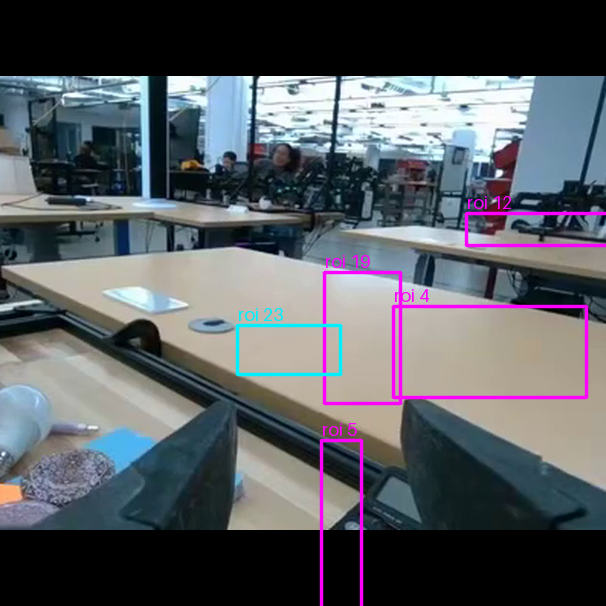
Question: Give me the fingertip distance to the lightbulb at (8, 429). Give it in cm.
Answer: 38.6 cm

